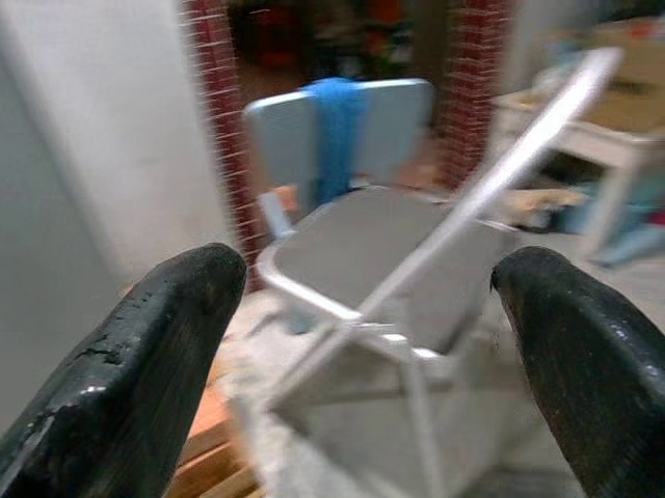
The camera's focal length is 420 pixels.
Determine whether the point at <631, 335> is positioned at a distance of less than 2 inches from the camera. No.
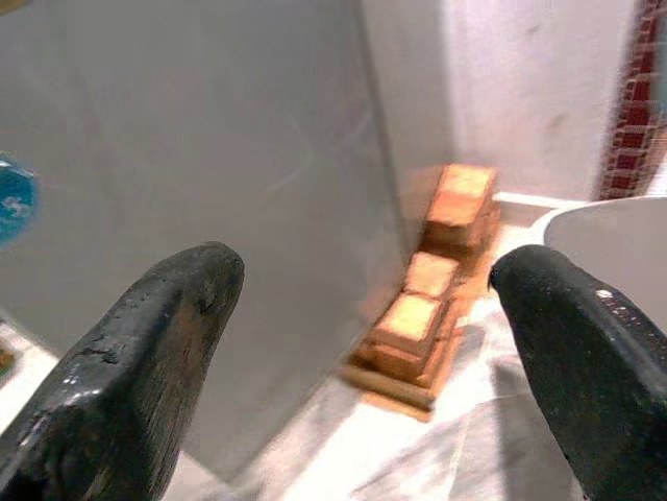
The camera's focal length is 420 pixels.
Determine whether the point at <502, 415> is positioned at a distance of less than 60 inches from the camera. Yes.
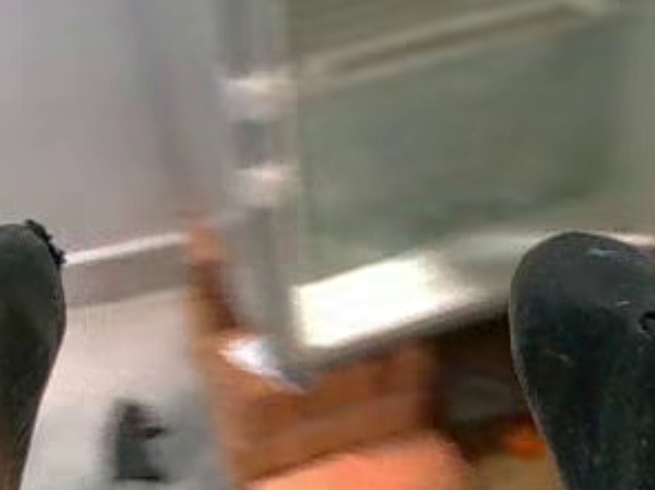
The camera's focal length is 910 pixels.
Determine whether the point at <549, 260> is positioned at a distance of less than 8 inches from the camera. Yes.
